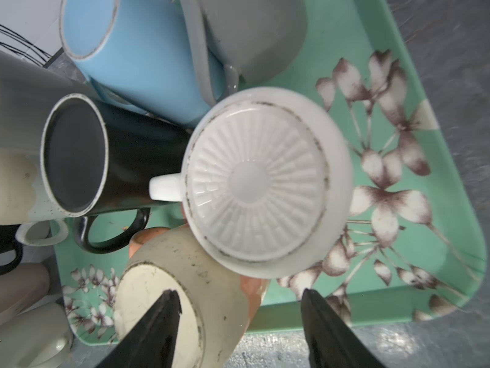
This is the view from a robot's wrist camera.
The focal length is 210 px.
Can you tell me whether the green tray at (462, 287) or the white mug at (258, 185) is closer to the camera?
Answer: white mug
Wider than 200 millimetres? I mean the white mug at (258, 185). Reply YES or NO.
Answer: NO
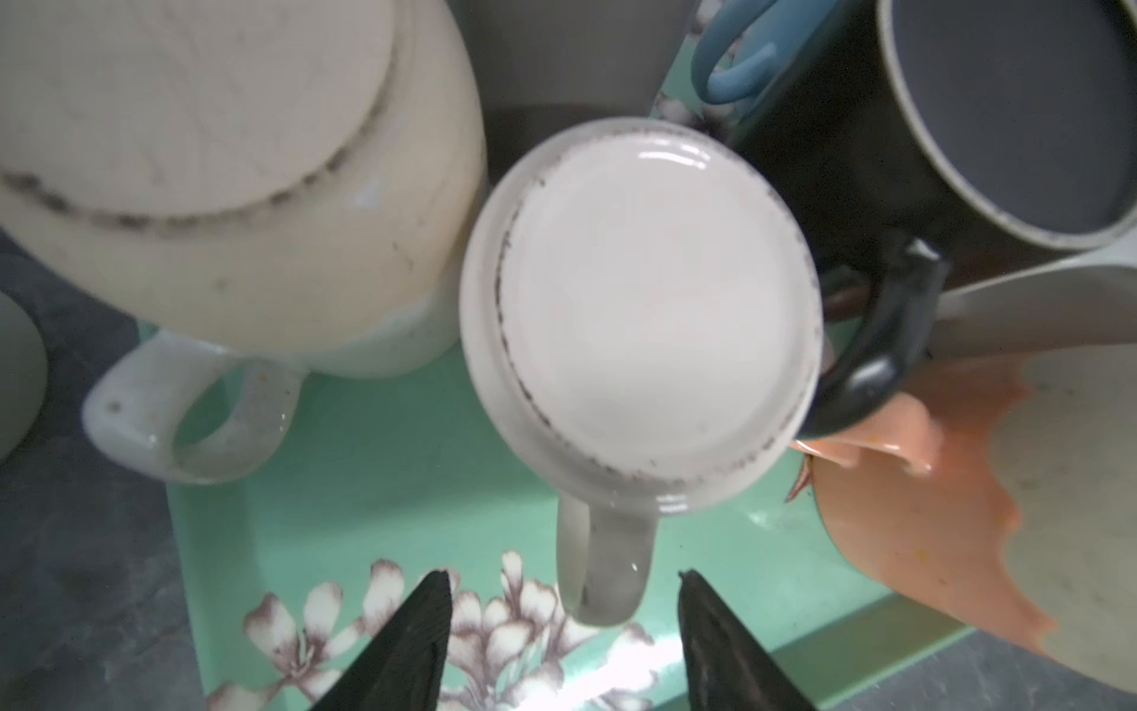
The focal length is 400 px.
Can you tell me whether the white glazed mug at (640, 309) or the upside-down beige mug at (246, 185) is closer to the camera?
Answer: upside-down beige mug
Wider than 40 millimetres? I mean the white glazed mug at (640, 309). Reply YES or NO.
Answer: YES
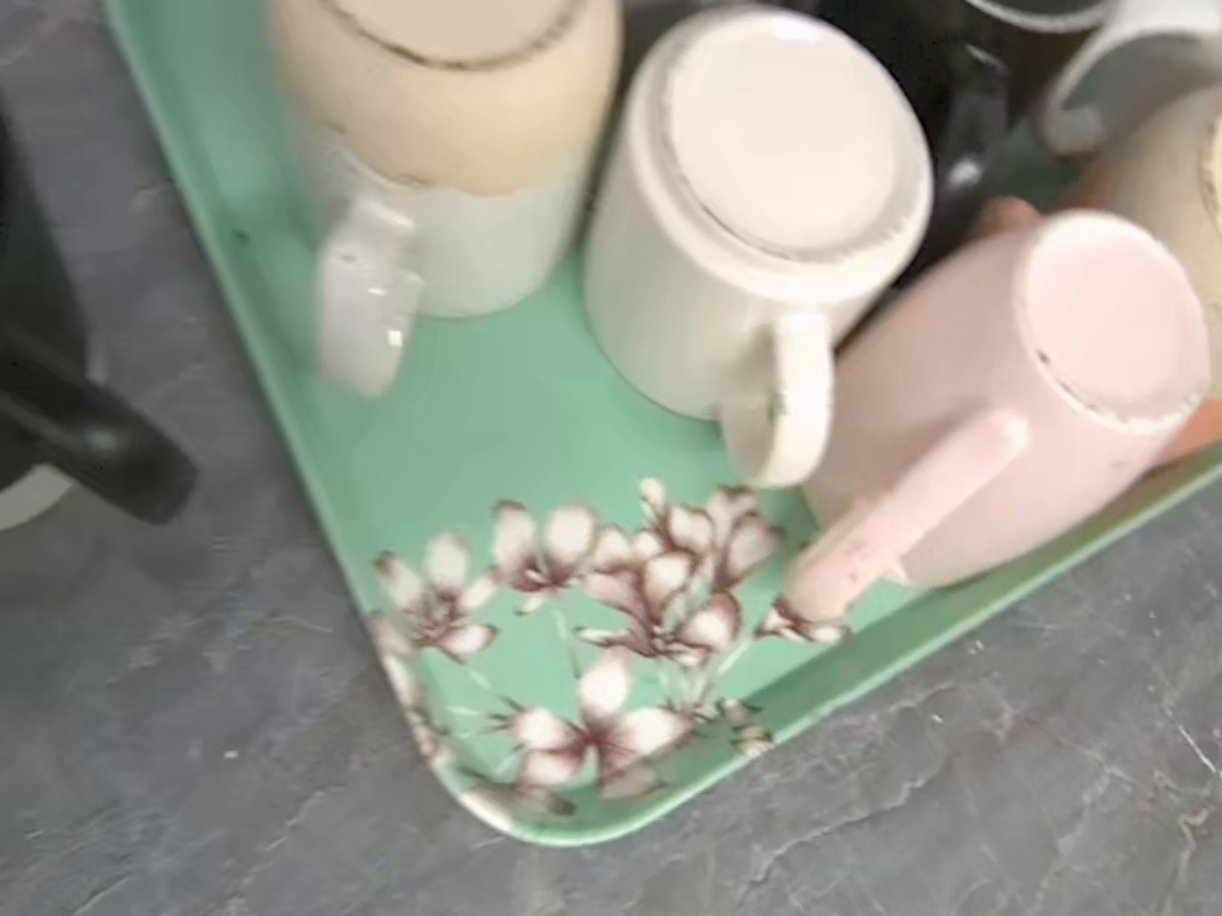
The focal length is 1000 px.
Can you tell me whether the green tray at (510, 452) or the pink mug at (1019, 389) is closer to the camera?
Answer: pink mug
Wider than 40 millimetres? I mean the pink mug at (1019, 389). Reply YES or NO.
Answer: YES
